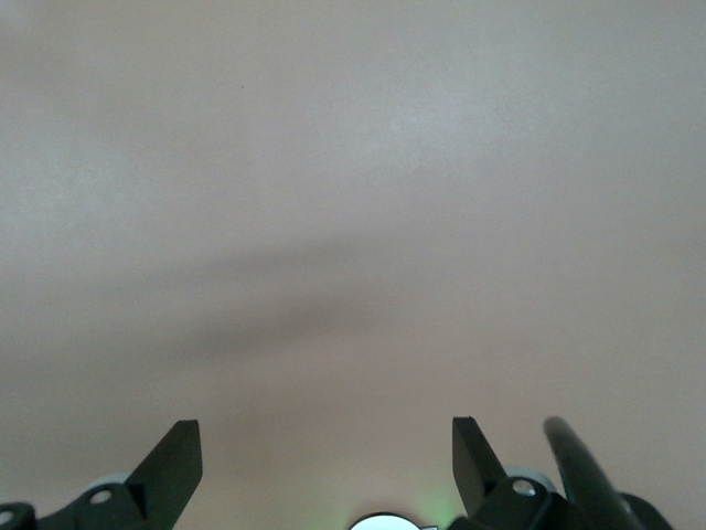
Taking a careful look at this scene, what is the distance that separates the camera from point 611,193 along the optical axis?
0.602m

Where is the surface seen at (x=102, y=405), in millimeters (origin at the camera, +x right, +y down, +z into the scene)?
(-406, 222, 676)

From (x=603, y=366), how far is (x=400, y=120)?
484 mm

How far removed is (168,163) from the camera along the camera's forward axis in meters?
0.601

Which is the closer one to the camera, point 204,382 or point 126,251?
point 126,251

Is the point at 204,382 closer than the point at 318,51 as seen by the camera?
No

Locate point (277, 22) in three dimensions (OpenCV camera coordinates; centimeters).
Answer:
(-10.4, -32.4, 56.3)

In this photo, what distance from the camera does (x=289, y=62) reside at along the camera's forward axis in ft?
1.879

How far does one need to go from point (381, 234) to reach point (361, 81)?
0.211 meters

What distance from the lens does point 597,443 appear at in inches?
26.87

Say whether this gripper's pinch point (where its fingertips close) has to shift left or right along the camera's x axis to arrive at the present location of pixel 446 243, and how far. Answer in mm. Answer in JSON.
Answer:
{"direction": "right", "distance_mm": 142}

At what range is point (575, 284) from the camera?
63.0 centimetres

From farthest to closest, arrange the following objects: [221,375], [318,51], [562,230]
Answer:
[221,375] > [562,230] > [318,51]

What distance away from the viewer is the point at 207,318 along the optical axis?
0.646m

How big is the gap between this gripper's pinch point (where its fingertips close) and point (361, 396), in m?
0.527

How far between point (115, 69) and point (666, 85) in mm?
749

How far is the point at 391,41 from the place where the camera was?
0.567m

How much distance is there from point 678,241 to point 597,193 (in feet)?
0.466

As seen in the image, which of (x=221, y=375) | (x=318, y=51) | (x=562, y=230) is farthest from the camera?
(x=221, y=375)

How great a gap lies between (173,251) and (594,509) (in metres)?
0.624

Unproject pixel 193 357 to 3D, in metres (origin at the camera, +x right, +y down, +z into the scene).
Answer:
(-0.251, 0.140, 0.659)

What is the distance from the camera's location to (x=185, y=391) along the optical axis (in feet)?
2.200

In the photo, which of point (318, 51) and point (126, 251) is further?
point (126, 251)

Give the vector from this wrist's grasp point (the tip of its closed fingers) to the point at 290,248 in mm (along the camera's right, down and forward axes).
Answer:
(-84, -86, 460)

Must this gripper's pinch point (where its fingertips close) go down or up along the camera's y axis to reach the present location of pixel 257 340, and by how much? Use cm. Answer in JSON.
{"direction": "down", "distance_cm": 5.3}

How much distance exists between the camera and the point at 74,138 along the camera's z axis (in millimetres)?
595

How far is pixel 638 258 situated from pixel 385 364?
1.326 feet
